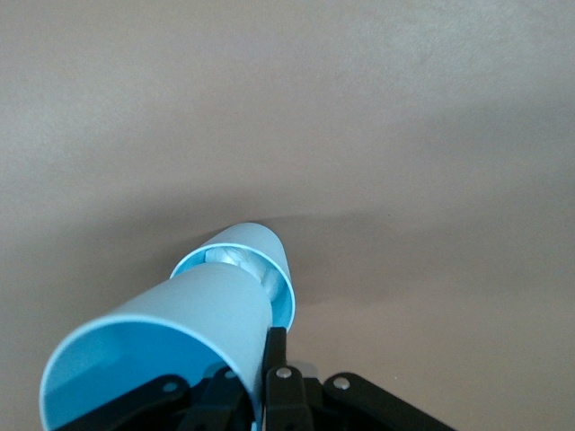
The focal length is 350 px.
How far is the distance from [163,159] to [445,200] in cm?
21.9

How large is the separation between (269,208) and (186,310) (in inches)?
6.23

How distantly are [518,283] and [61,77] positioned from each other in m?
0.387

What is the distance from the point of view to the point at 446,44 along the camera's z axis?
0.240 meters

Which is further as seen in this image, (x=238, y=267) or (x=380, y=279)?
(x=380, y=279)

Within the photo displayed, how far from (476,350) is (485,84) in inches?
8.55

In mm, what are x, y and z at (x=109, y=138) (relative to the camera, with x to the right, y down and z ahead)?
(-138, -60, 264)

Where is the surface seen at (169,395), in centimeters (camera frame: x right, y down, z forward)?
(-3.7, 5.4, 10.5)

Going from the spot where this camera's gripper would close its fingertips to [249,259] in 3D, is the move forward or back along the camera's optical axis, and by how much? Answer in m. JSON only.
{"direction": "forward", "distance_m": 0.063}

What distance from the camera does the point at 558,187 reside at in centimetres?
26.2

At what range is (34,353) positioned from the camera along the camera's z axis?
0.315 meters

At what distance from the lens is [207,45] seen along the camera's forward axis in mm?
245

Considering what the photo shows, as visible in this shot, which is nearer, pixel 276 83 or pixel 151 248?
pixel 276 83

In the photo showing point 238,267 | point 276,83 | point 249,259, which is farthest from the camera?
point 276,83

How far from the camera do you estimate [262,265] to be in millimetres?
229

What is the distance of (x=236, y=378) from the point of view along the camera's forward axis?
0.114 meters

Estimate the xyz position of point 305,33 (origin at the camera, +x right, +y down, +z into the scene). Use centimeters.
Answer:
(1.1, -12.8, 24.2)

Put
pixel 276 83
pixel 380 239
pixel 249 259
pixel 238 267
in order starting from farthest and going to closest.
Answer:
1. pixel 380 239
2. pixel 276 83
3. pixel 249 259
4. pixel 238 267

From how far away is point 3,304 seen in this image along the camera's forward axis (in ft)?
0.995

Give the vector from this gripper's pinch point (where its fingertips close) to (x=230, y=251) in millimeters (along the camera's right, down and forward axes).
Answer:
(-27, -37, 61)

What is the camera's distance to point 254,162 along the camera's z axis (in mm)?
265

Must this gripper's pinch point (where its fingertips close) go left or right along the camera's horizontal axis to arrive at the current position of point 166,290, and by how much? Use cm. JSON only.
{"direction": "left", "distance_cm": 3.7}

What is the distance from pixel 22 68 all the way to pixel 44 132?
0.149 feet

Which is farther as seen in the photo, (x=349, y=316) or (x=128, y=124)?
(x=349, y=316)

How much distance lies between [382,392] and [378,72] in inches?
8.43

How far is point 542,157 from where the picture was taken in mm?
258

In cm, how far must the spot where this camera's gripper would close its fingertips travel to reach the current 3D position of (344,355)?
16.2
